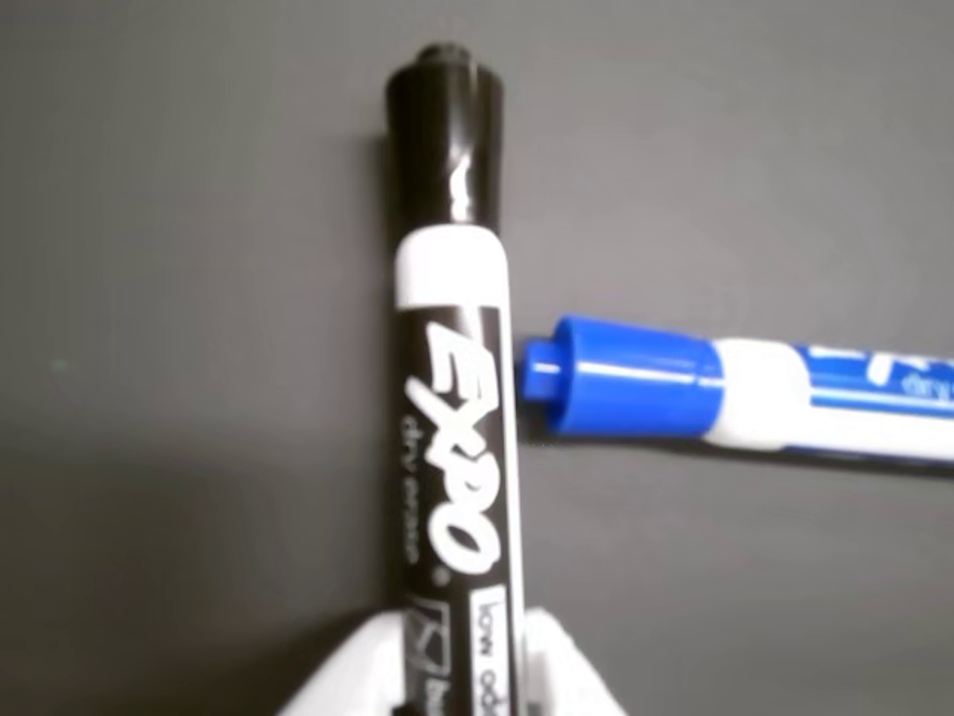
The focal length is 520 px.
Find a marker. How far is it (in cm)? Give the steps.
Pixel: (444, 100)
Edge pixels: (399, 383), (512, 379)
Apparent size = sqrt((512 - 399)**2 + (383 - 379)**2) = 113 px
Physical size ~ 1.7 cm
Distance = focal length * physical size / apparent size = 520 * 1.7 / 113 = 7.8 cm
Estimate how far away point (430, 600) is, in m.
0.07
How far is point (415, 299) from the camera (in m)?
0.08
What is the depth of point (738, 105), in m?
0.10
